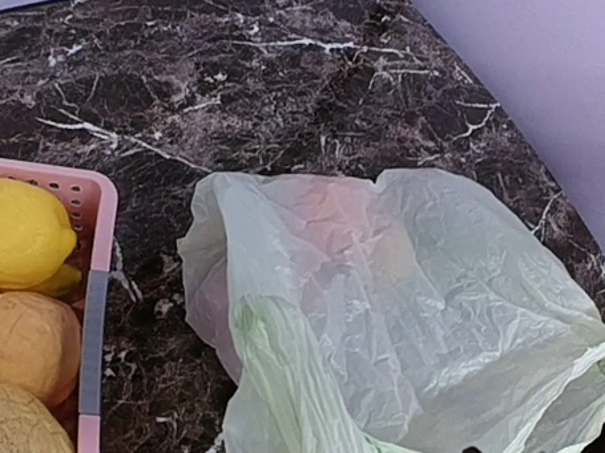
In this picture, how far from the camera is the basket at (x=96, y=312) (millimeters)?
It's roughly 224 mm from the lens.
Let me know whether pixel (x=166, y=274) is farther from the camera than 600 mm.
no
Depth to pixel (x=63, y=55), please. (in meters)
About 0.393 m.
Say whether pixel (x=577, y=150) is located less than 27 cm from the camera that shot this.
no
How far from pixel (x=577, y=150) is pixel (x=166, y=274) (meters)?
I get 0.671 m.
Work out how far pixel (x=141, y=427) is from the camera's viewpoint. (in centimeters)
Somewhere near 27.6 cm.
